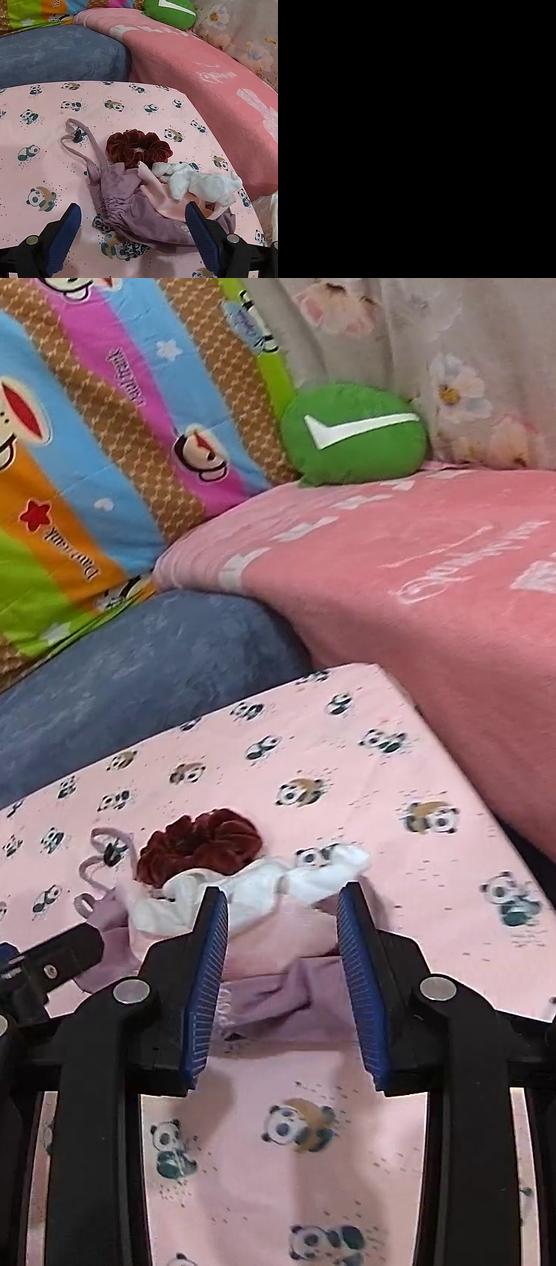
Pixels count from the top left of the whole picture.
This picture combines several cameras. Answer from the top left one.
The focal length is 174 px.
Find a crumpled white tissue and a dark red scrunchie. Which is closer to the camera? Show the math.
Crumpled white tissue: pixel (203, 184), depth ~ 14.8 cm
Dark red scrunchie: pixel (138, 146), depth ~ 22.8 cm
Compare the depths: 14.8 < 22.8
Closer: crumpled white tissue
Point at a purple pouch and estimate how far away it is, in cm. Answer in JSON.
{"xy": [144, 211], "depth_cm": 13.6}
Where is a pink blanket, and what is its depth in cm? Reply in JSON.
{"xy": [228, 101], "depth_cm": 36.7}
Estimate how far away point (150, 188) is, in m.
0.152
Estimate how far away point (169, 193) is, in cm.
14.9
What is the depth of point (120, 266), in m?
0.156
